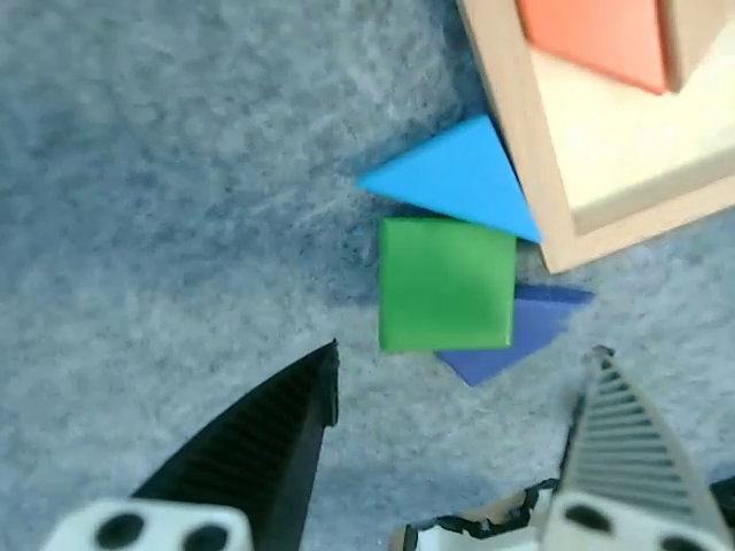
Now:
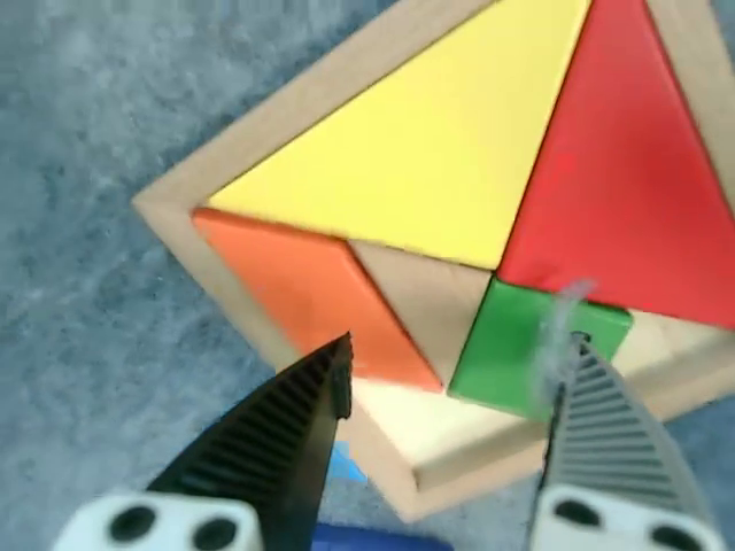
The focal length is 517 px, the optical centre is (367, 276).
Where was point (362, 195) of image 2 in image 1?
out of view
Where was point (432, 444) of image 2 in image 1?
[606, 182]
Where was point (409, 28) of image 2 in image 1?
out of view
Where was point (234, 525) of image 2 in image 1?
on the gripper
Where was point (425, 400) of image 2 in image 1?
[625, 118]
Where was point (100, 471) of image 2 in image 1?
[180, 197]
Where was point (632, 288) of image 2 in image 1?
out of view
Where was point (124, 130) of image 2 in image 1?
out of view
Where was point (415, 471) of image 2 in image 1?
[575, 214]
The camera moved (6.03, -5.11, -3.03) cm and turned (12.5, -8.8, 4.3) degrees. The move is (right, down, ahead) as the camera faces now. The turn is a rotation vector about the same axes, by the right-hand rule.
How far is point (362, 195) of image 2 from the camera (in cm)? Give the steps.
Same point in image 1: out of view, so can't triangulate
Depth ≈ 11.6 cm
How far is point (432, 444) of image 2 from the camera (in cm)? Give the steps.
Same point in image 1: (606, 182)
Lens distortion: small
With the camera's turn undone = (606, 182) rotated by (-12.5, 8.8, -4.3) degrees = (700, 271)
Disparity in x = 700 − 432 = 268 px
Pixels from centre = 700 − 367 = 333 px
Depth = (focal length × move right − pixels from centre × move ahead) ÷ disparity = (517 × 6.03 − 333 × (-3.03)) ÷ 268 = (3117.51 − (-1008.99)) ÷ 268 = 4126.5 ÷ 268 = 15.4 cm
